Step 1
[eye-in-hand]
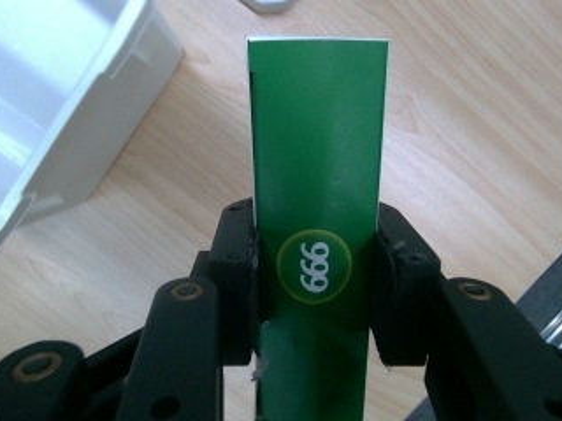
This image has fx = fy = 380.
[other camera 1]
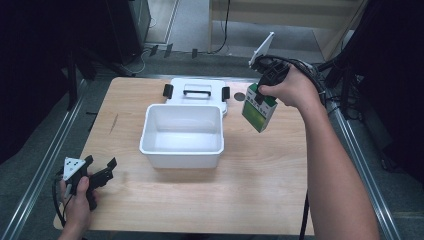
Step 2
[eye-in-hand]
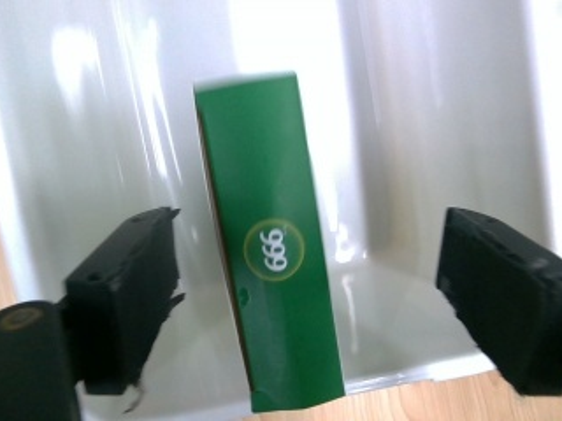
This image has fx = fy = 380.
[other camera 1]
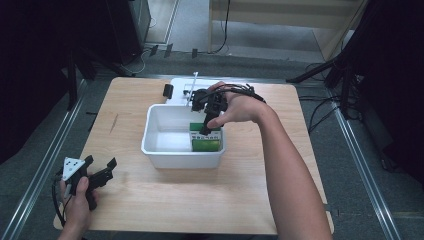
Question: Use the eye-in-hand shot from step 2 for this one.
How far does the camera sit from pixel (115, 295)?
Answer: 66 millimeters

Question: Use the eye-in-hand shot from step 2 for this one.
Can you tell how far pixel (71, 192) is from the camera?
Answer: 238 millimeters

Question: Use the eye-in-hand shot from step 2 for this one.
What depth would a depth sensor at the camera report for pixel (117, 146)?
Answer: 236 millimeters

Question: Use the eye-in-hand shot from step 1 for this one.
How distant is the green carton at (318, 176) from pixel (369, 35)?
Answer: 254 millimeters

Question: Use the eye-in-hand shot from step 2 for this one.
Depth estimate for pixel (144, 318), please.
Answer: 79 millimeters

